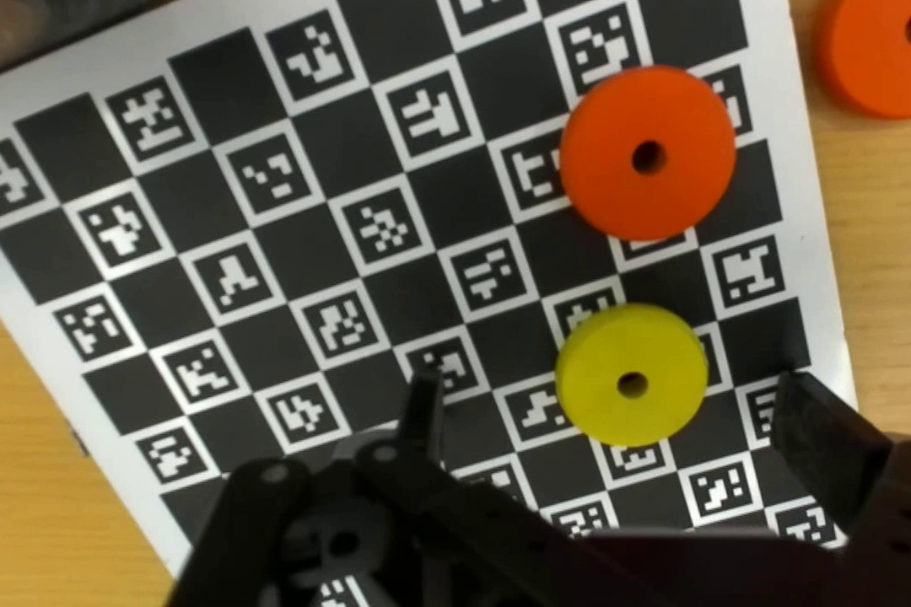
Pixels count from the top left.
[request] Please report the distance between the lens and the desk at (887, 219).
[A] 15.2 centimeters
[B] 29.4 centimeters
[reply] A
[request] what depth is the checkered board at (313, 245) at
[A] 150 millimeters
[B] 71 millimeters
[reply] A
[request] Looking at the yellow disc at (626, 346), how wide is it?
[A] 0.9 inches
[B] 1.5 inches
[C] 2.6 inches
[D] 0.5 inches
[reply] B
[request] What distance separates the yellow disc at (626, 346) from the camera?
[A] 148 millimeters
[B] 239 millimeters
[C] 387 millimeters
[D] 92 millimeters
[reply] A
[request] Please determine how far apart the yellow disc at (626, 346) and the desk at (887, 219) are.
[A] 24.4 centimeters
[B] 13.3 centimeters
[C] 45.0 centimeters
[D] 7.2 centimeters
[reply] D
